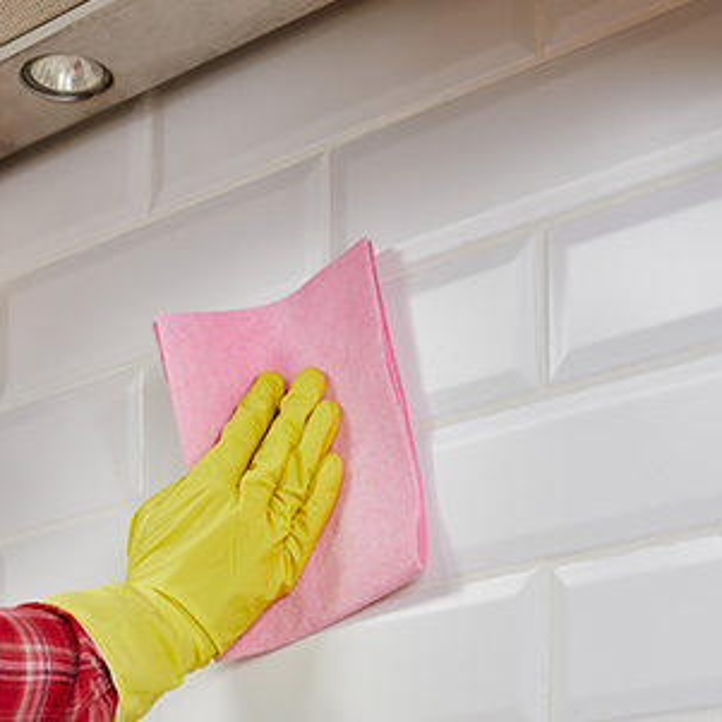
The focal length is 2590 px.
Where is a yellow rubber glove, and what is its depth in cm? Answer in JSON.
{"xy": [219, 543], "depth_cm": 164.4}
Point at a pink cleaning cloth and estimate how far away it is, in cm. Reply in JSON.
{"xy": [363, 437], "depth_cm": 167.1}
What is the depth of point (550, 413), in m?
1.596
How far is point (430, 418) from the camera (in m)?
1.663
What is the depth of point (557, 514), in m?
1.576
